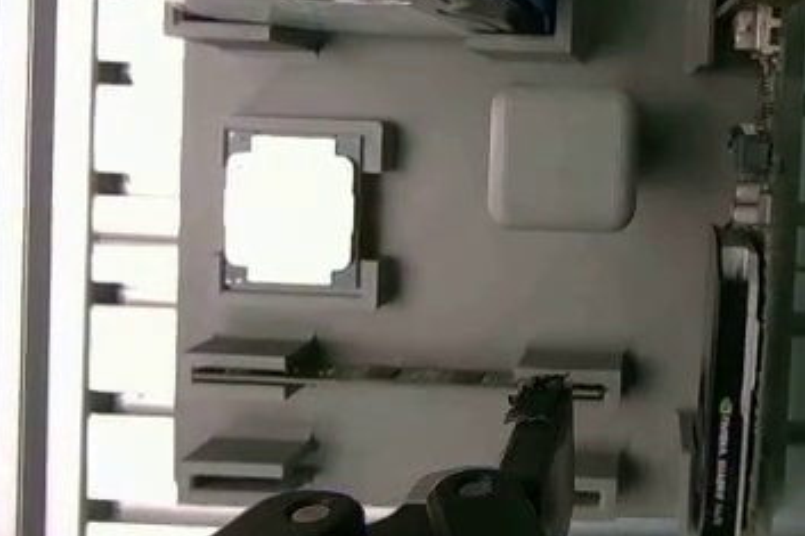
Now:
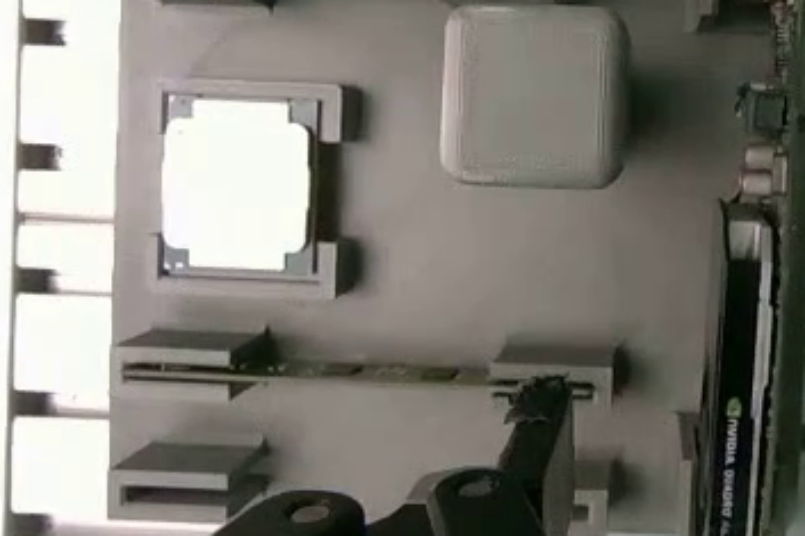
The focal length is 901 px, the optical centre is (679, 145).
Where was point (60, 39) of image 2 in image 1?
[127, 79]
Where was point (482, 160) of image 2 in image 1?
[520, 210]
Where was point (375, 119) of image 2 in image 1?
[411, 152]
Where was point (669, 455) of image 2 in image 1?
[670, 447]
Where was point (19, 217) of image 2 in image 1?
[93, 237]
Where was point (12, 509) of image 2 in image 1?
[87, 496]
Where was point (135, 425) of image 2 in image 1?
[199, 422]
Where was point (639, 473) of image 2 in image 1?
[644, 463]
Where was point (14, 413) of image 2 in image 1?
[89, 411]
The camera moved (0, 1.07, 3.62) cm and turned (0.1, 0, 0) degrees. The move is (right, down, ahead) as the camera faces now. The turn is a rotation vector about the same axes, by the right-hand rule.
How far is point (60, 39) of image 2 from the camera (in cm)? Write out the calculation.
In image 1: (127, 79)
Lens distortion: too large to triangulate
Depth by eye ≈ 28.8 cm
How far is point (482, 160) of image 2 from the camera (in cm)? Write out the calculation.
In image 1: (520, 210)
Lens distortion: small
Without the rotation = (520, 210) rotated by (-0.1, 0, 0) degrees = (520, 212)
Shift in y = 212 - 160 = 52 px
Pixels from centre = 212 - 145 = 67 px
Depth = (focal length · move down - pixels from centre · move ahead) / shift = (901 · 1.07 - 67 · 3.62) / 52 = (964.07 - 242.54) / 52 = 721.53 / 52 = 13.9 cm
